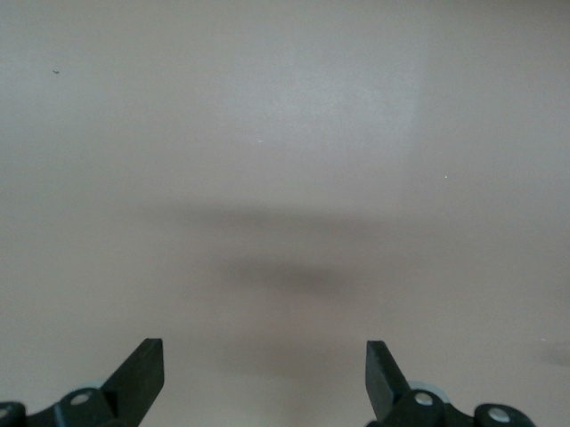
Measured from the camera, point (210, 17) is 47 centimeters away.
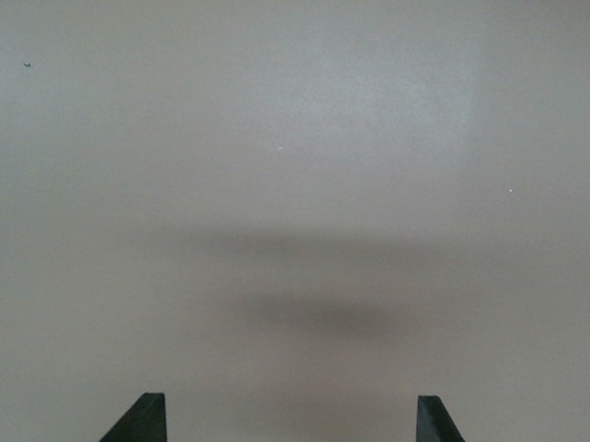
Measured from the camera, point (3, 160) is 54 centimeters away.
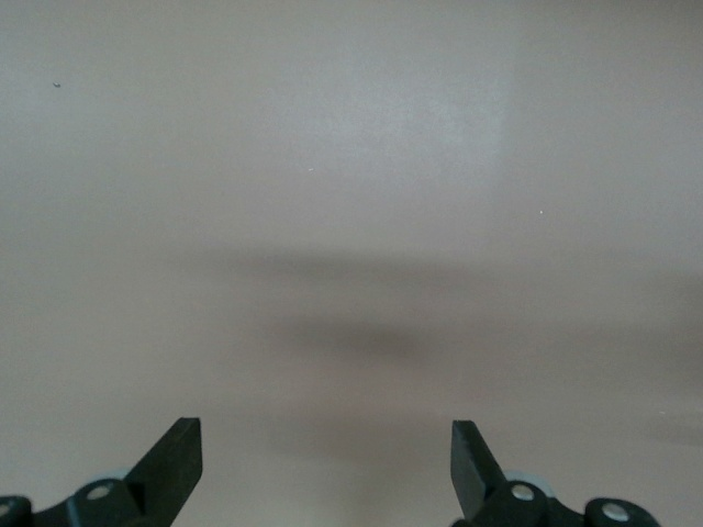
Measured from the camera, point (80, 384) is 57 centimeters away.
